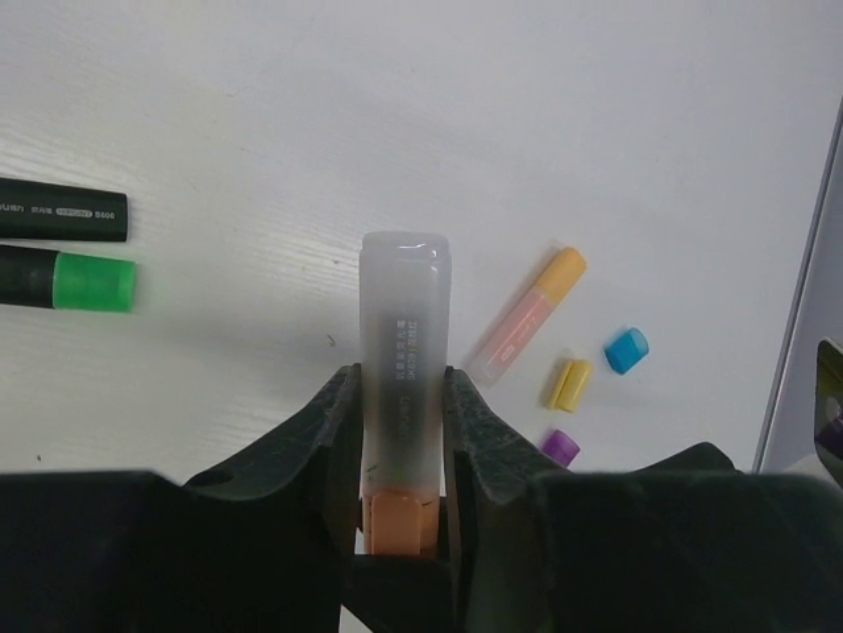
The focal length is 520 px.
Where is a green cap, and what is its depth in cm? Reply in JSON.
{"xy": [86, 282], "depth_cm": 24.0}
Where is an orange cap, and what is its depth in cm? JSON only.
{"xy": [567, 269], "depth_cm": 36.3}
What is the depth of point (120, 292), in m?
0.247
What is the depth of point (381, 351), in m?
0.139
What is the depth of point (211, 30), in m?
0.265
